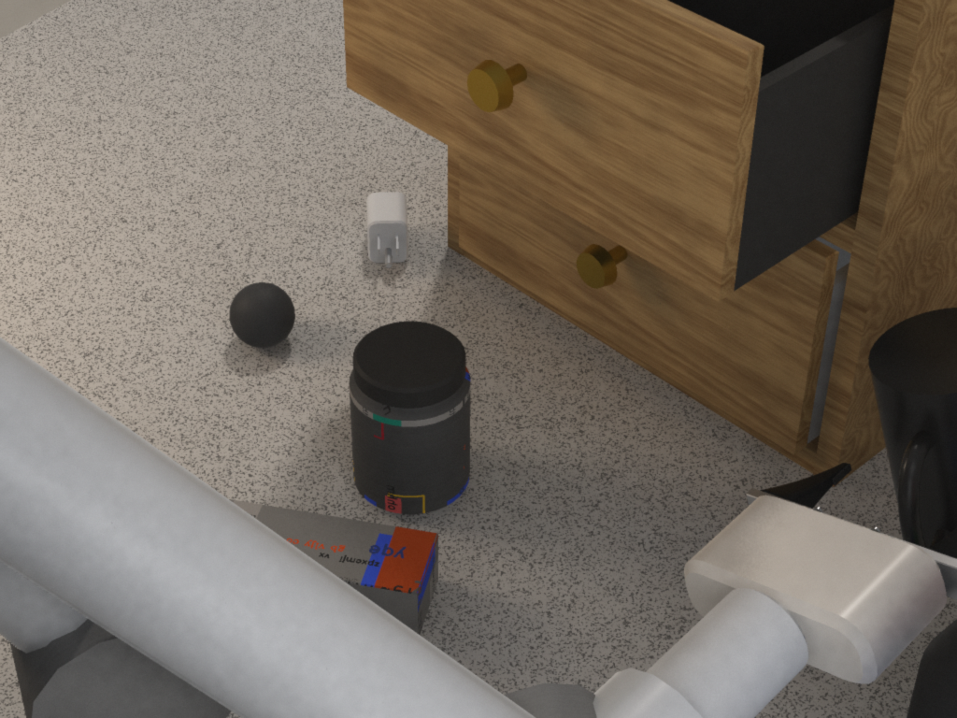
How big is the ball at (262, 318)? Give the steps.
Real span ≈ 4.2 cm
Opposite edges: (262, 282), (262, 347)
Span in the image = 347 - 282 = 65 px
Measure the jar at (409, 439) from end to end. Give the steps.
Real span ≈ 11.3 cm
Opposite edges: (409, 321), (409, 513)
Span in the image = 513 - 321 = 192 px
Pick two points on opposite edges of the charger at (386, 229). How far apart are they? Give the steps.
Real span ≈ 2.7 cm
Opposite edges: (367, 230), (406, 229)
Span in the image = √((406 - 367)² + (230 - 229)²) = 39 px
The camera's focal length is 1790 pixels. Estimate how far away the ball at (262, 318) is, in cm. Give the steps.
Depth = focal length × real span / span in the image = 1790 × 4.2 / 65 = 115.7 cm
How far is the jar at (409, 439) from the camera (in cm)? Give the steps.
Depth = focal length × real span / span in the image = 1790 × 11.3 / 192 = 105.3 cm
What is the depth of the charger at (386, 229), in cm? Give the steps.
Depth = focal length × real span / span in the image = 1790 × 2.7 / 39 = 123.9 cm
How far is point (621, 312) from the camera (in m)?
1.135
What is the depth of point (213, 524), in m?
0.649
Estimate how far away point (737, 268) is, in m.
0.920
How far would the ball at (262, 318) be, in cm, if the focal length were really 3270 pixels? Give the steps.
Depth = focal length × real span / span in the image = 3270 × 4.2 / 65 = 211.3 cm
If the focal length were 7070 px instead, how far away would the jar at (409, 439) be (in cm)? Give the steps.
Depth = focal length × real span / span in the image = 7070 × 11.3 / 192 = 416.1 cm
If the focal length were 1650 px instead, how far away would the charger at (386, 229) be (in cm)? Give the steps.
Depth = focal length × real span / span in the image = 1650 × 2.7 / 39 = 114.2 cm
